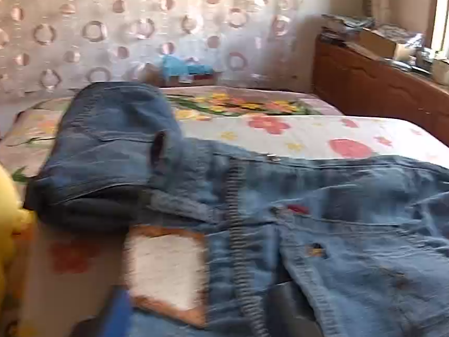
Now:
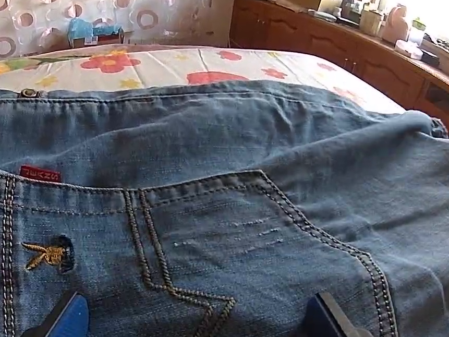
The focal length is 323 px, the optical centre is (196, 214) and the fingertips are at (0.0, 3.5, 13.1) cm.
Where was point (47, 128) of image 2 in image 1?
[286, 181]
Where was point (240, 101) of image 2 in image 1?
[387, 171]
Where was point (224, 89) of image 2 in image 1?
[380, 162]
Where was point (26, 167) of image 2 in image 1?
[290, 205]
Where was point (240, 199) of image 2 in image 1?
[393, 238]
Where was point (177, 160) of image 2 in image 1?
[363, 208]
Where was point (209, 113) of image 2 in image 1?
[374, 179]
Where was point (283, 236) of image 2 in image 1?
[416, 252]
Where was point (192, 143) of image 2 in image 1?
[369, 198]
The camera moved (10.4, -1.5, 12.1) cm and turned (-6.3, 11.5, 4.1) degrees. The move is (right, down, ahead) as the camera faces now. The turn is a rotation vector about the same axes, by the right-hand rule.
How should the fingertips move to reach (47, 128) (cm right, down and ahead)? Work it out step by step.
In image 1: (286, 181)
Lens distortion: too large to triangulate
Depth ~ 16.3 cm
Right of the camera ~ -8.4 cm
Down from the camera ~ -4.8 cm
From the fingertips = (right, down, depth) - fingertips = (-8.4, -4.8, 16.3) - (0.0, 3.5, 13.1) = (-8.4, -8.3, 3.2) cm
Would the fingertips close on that exact spot? no
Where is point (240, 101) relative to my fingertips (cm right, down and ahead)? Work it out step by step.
In image 1: (387, 171)
Lens distortion: too large to triangulate
Depth ~ 19.9 cm
Right of the camera ~ 2.9 cm
Down from the camera ~ -7.3 cm
From the fingertips = (right, down, depth) - fingertips = (2.9, -7.3, 19.9) - (0.0, 3.5, 13.1) = (2.9, -10.8, 6.8) cm
Would the fingertips close on that exact spot? no
